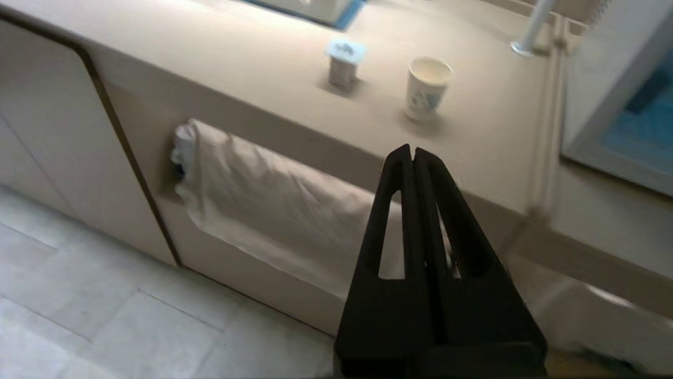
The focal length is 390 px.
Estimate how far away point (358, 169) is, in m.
0.631
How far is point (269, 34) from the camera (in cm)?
76.0
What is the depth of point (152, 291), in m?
1.278
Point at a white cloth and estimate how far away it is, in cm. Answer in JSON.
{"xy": [267, 204], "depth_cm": 99.9}
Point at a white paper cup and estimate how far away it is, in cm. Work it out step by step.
Pixel: (430, 76)
Opposite edges: (426, 118), (432, 58)
Apparent size = √((432 − 426)² + (118 − 58)²) = 60 px
Physical size ≈ 9.7 cm
Distance = focal length × physical size ÷ apparent size = 390 × 9.7 ÷ 60 = 63.0 cm
